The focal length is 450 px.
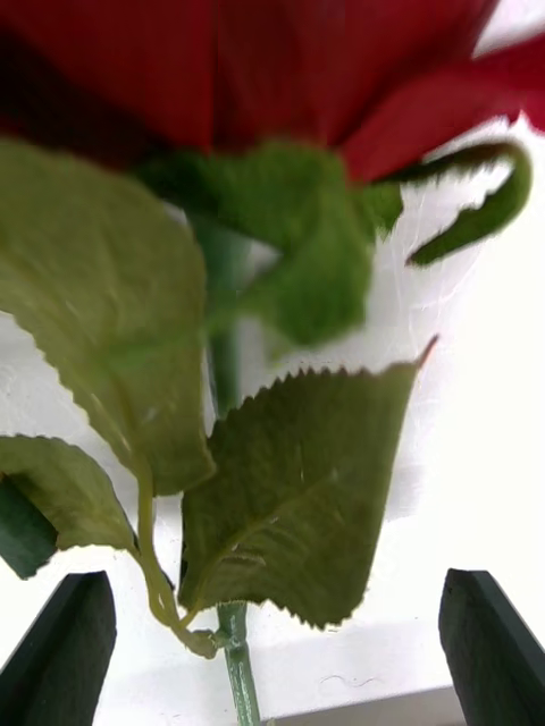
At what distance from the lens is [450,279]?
89mm

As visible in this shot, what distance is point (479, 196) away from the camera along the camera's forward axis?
83mm

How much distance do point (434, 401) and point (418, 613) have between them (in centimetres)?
7.7

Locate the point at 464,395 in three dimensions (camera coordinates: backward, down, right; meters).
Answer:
(-0.101, 0.007, 0.045)

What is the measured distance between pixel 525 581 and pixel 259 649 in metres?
0.085

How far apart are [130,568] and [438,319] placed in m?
0.105

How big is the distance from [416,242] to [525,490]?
74mm

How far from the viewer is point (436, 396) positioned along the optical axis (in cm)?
10.1

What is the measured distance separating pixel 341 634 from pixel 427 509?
0.186ft

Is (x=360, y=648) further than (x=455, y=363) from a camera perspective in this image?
Yes

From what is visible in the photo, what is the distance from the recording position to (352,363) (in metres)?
0.098

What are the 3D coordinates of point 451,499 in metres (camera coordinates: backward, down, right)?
(-0.115, 0.035, 0.048)

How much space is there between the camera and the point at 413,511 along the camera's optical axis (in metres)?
0.117

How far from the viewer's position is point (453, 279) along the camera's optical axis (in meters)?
0.089

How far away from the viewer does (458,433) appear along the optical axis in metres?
0.106

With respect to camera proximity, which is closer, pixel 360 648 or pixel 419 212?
pixel 419 212

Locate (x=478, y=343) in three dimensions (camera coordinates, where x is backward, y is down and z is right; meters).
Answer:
(-0.095, -0.005, 0.046)

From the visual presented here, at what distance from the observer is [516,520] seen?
0.119 metres

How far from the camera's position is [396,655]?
0.146m

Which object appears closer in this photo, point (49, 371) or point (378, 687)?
point (49, 371)
